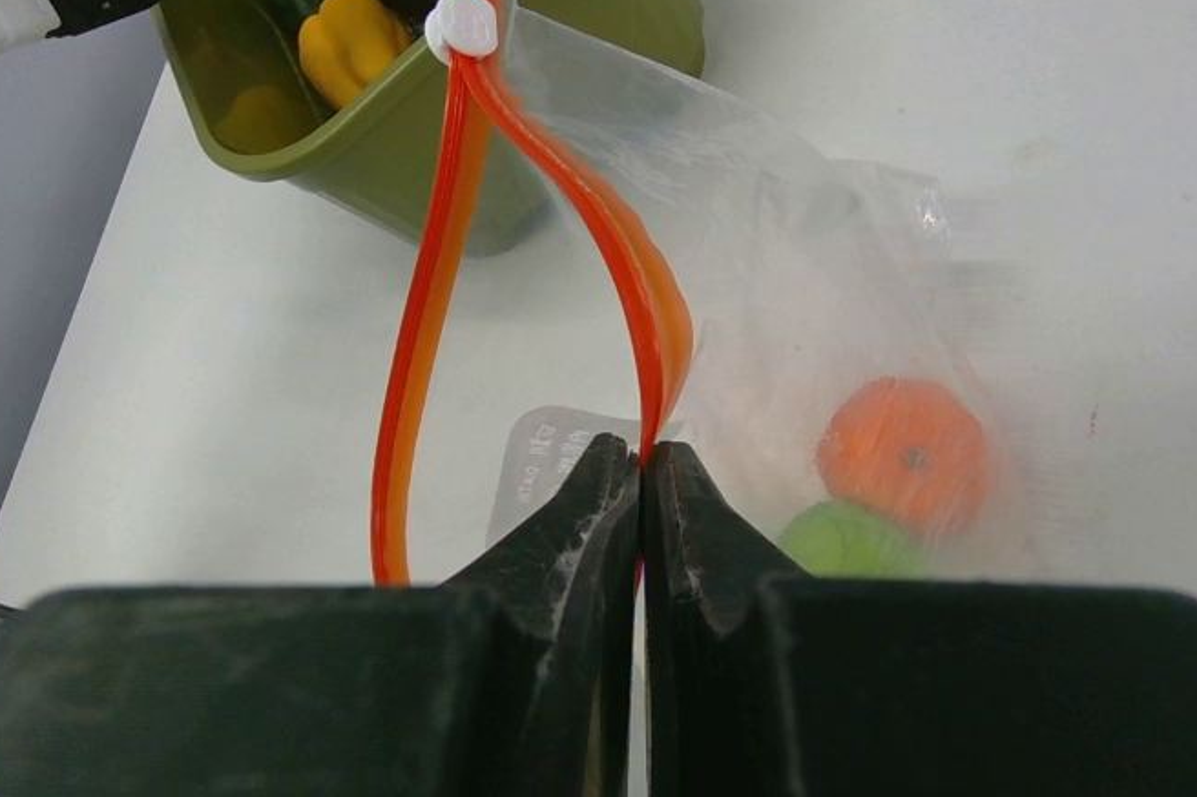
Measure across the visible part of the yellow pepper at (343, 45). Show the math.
Real span ≈ 6.9 cm
Endpoints: (310, 79), (384, 6)
Apparent span = √((384 − 310)² + (79 − 6)²) = 104 px
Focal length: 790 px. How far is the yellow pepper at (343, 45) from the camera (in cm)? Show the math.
Depth = focal length × real span ÷ apparent span = 790 × 6.9 ÷ 104 = 52.4 cm
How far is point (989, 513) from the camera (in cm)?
35.2
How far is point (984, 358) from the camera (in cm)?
37.7
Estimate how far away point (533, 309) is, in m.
0.493
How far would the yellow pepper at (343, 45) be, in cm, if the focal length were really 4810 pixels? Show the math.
Depth = focal length × real span ÷ apparent span = 4810 × 6.9 ÷ 104 = 319.1 cm
